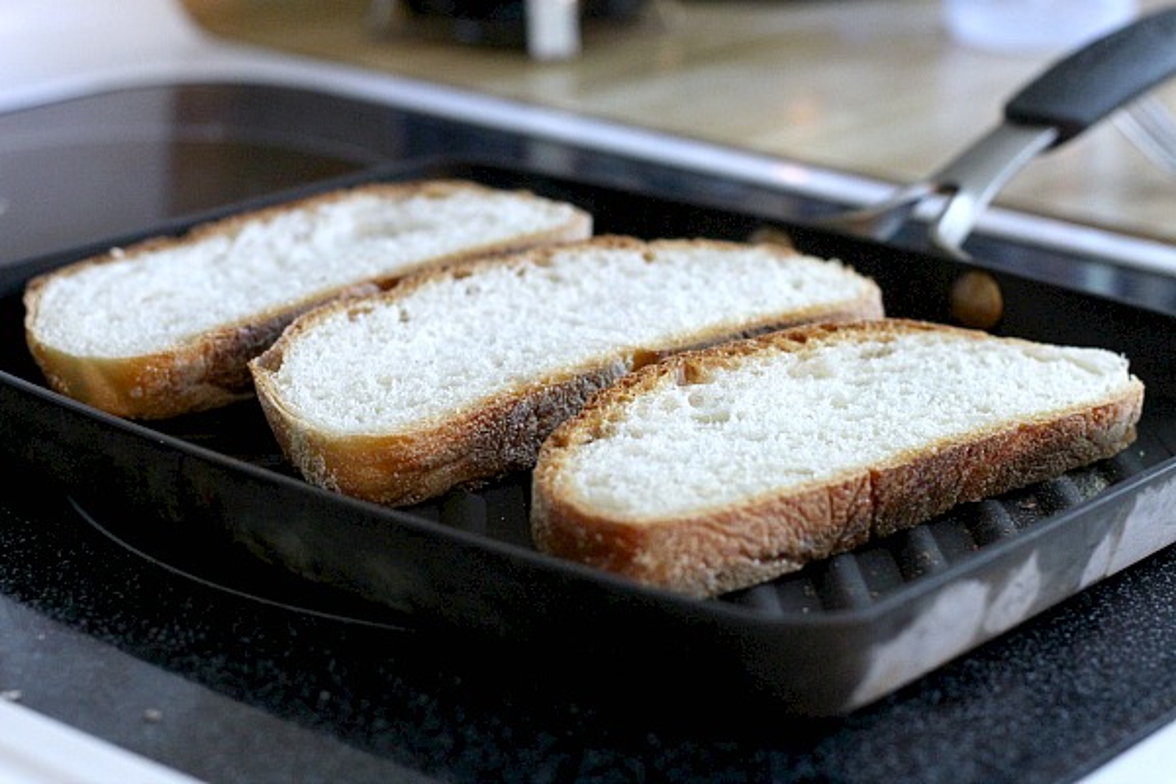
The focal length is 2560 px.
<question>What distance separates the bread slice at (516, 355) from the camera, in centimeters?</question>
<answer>61.7 cm</answer>
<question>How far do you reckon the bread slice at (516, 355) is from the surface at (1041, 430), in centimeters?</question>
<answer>12.8 cm</answer>
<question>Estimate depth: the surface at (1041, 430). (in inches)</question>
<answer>22.5 in</answer>
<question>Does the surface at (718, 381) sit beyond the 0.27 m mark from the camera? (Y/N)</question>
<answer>Y</answer>
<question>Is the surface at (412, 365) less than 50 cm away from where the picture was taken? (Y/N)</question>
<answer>N</answer>
